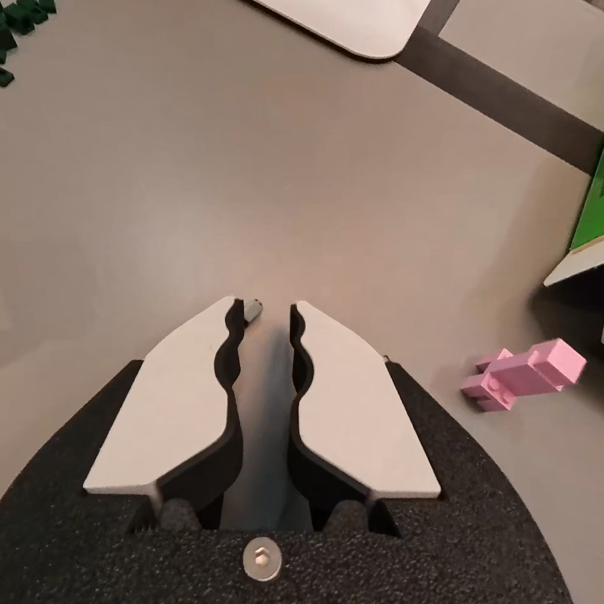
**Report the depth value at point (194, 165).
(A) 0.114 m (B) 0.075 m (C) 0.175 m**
C

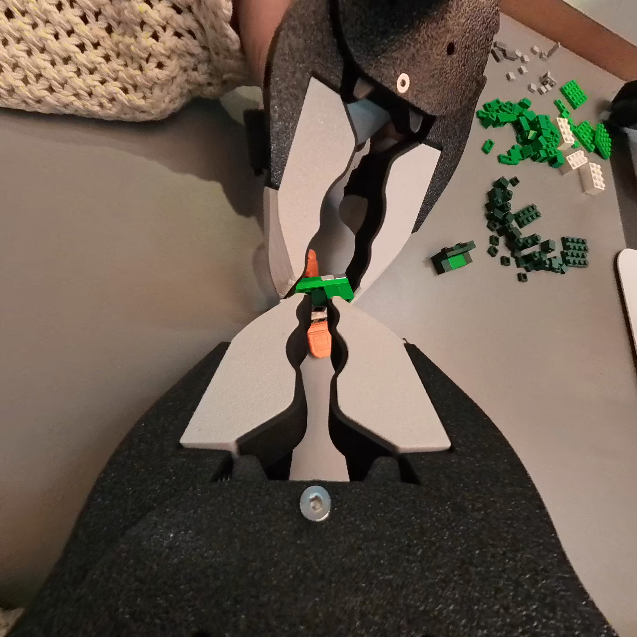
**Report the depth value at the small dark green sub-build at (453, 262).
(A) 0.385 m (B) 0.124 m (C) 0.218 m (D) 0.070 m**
C

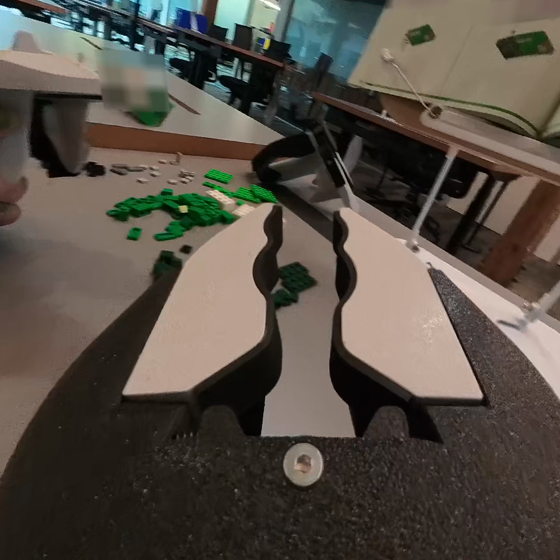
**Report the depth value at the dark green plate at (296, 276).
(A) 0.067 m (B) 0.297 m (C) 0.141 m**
B

